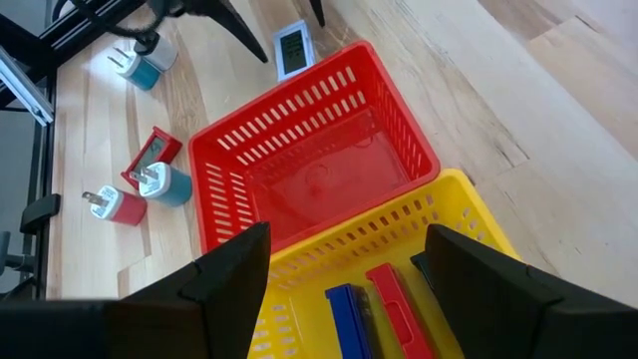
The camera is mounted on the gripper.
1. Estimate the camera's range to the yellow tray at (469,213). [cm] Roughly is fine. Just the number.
17
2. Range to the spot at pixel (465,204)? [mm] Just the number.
169
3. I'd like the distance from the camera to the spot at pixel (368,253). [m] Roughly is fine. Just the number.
0.22
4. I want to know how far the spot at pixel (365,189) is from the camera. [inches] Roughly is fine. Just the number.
9
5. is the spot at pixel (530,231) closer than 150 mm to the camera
no
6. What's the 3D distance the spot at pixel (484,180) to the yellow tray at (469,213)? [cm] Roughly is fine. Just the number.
6
